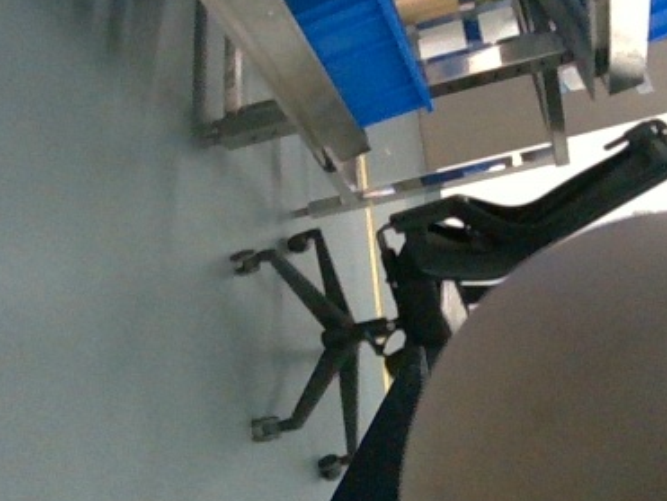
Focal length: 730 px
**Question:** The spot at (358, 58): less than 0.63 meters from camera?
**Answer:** nope

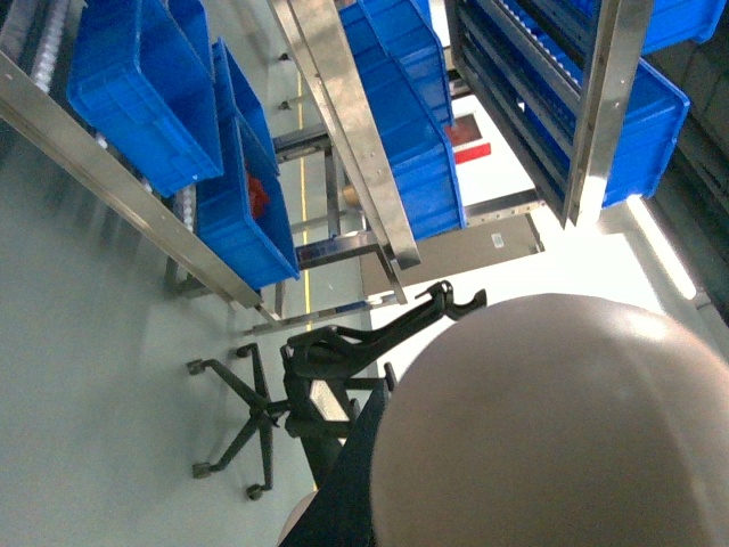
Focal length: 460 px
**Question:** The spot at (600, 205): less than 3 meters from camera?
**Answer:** yep

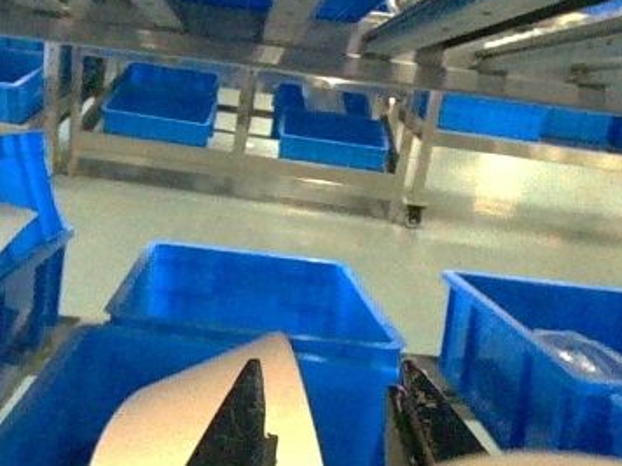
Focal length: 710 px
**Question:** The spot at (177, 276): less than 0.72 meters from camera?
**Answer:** nope

